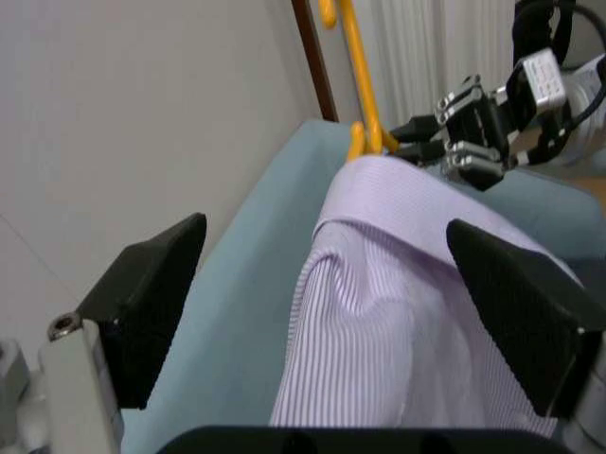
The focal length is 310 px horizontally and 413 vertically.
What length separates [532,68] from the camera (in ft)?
1.121

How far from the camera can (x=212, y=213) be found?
71.5cm

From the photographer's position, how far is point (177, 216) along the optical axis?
64.6 cm

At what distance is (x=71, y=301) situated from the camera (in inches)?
18.84

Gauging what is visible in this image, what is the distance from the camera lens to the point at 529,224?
0.676 meters
